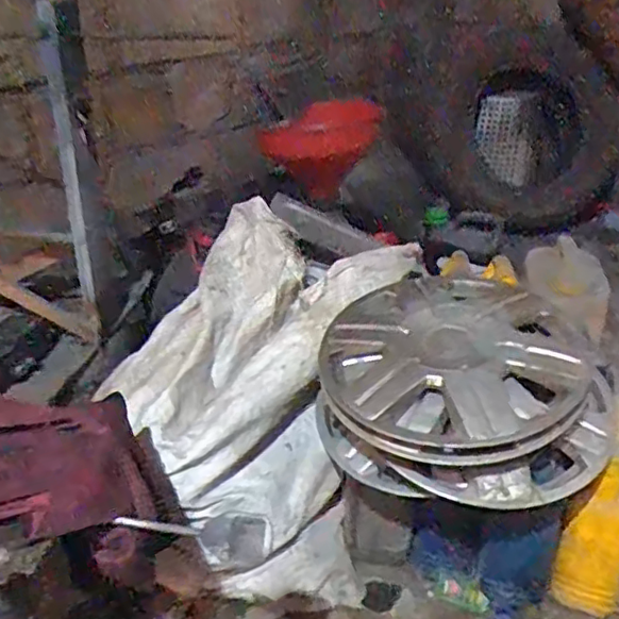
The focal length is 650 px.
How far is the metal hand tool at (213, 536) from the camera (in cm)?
61.8
